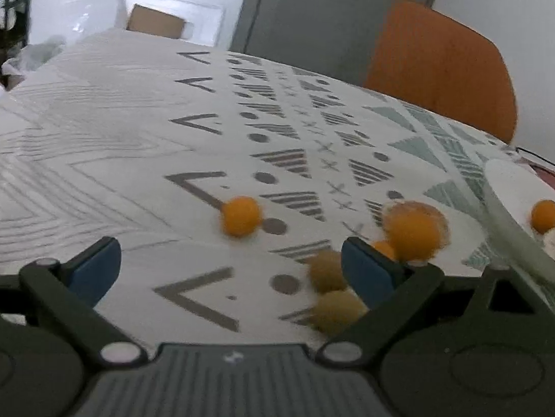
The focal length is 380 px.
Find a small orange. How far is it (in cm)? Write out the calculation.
Position in the image: (240, 212)
Edge pixels: (221, 216), (262, 216)
Apparent span = 262 - 221 = 41 px
Actual span: about 2.5 cm
Distance from the camera = focal length * actual span / apparent span = 380 * 2.5 / 41 = 23.2 cm
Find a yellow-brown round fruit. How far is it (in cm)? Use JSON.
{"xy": [325, 265], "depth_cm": 20.6}
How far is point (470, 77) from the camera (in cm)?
80.0
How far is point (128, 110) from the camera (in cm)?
31.7
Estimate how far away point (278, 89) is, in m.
0.444
